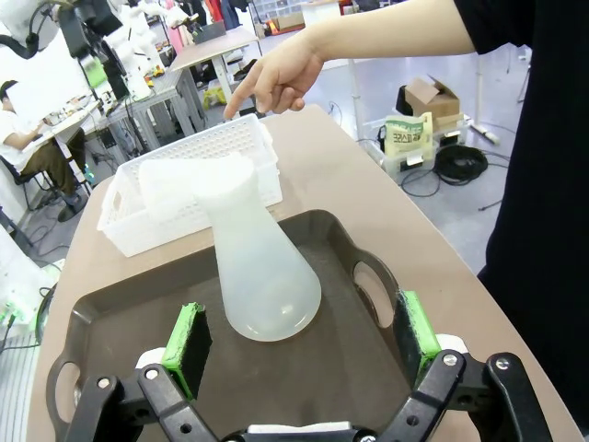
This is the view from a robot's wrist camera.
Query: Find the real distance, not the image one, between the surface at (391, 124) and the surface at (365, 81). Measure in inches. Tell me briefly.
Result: roughly 78 inches
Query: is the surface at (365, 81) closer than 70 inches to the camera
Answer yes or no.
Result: No.
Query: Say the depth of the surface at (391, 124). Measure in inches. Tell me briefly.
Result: 68 inches or so.
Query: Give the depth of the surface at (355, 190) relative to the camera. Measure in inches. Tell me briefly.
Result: About 19 inches.
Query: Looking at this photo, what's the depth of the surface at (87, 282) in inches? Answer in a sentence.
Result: Its depth is about 18 inches.
